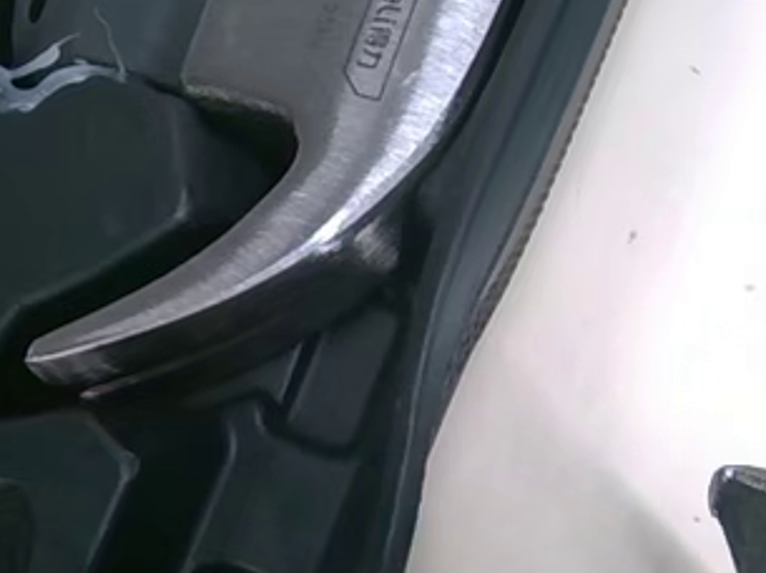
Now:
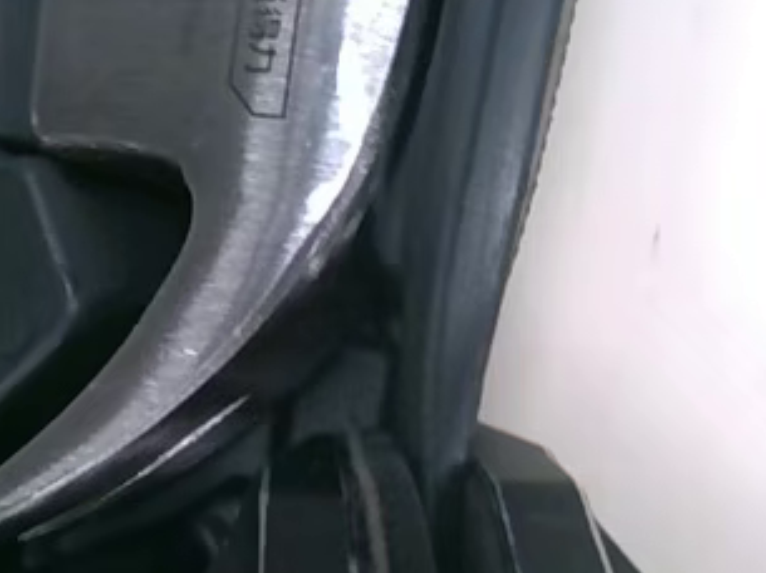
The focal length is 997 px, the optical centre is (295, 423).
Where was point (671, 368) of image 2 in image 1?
[667, 349]
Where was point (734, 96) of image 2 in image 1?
[757, 143]
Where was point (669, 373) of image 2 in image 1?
[664, 353]
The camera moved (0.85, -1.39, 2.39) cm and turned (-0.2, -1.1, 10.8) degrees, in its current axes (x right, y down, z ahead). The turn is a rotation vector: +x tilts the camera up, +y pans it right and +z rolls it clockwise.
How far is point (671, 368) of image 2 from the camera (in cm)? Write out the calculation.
In image 1: (667, 349)
Lens distortion: small
With the camera's turn undone = (667, 349) rotated by (0.2, 1.1, -10.8) degrees = (668, 274)
Disparity in y = 274 − 368 = -94 px
Pixels from centre = 274 − 423 = -149 px
Depth = (focal length × move down − pixels from centre × move ahead) ÷ disparity = (997 × (-1.39) − (-149) × 2.39) ÷ (-94) = (-1385.83 − (-356.11)) ÷ (-94) = -1029.72 ÷ (-94) = 11.0 cm
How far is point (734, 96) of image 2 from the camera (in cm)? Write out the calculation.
In image 1: (757, 143)
Lens distortion: small
With the camera's turn undone = (757, 143) rotated by (0.2, 1.1, -10.8) degrees = (719, 53)
Disparity in y = 53 − 96 = -43 px
Pixels from centre = 53 − 423 = -370 px
Depth = (focal length × move down − pixels from centre × move ahead) ÷ disparity = (997 × (-1.39) − (-370) × 2.39) ÷ (-43) = (-1385.83 − (-884.3)) ÷ (-43) = -501.53 ÷ (-43) = 11.7 cm
